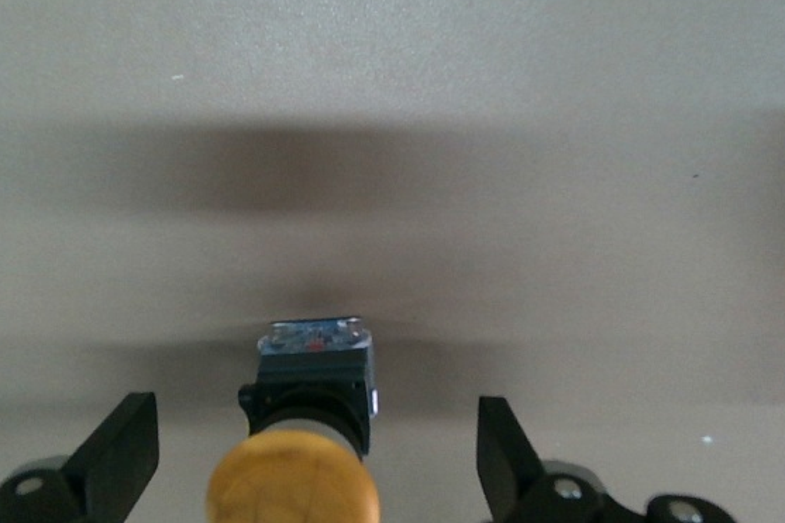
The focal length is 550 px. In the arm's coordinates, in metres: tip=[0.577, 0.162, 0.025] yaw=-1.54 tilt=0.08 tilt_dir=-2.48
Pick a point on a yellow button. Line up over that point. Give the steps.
Yellow button: pixel (288, 488)
Going straight down, the gripper lands at: (322, 410)
Offset right in the picture ≈ -0.007 m
Offset up in the picture ≈ 0.010 m (measured in the arm's xy plane; from this camera angle, the point appears below the landing spot)
Picture right, in the arm's axes = (cos(yaw), sin(yaw)) = (cos(-1.54), sin(-1.54)) = (0.031, -1.000)
Picture up, in the arm's axes = (-sin(yaw), cos(yaw)) = (1.000, 0.031)
Move = offset right × picture right + offset up × picture up = -0.007 × (0.031, -1.000) + 0.010 × (1.000, 0.031) = (0.010, 0.007) m
Goal = tip + move = (0.577, 0.162) + (0.010, 0.007) = (0.587, 0.169) m
Distance to move = √(0.010² + 0.007²) = 0.012 m
Already lined up (within 0.02 m)? 0.012 < 0.02, so yes
